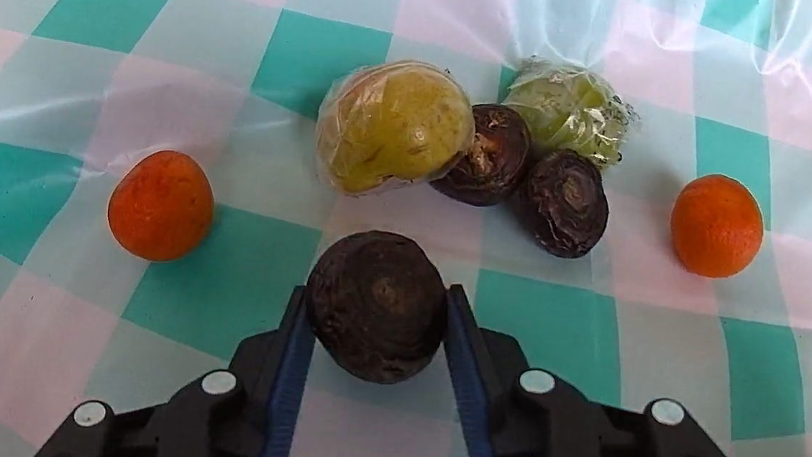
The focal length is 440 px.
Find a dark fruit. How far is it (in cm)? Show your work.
Pixel: (376, 296)
Edges: (330, 247), (427, 363)
Span in the image = √((427 − 330)² + (363 − 247)²) = 151 px
Real span ≈ 4.0 cm
Depth = focal length × real span / span in the image = 440 × 4.0 / 151 = 11.7 cm
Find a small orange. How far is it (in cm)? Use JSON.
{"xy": [715, 219], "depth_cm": 14.2}
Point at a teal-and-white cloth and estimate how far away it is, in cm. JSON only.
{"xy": [37, 7], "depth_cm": 15.5}
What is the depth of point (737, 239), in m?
0.14
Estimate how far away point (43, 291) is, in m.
0.13
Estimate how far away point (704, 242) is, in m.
0.14
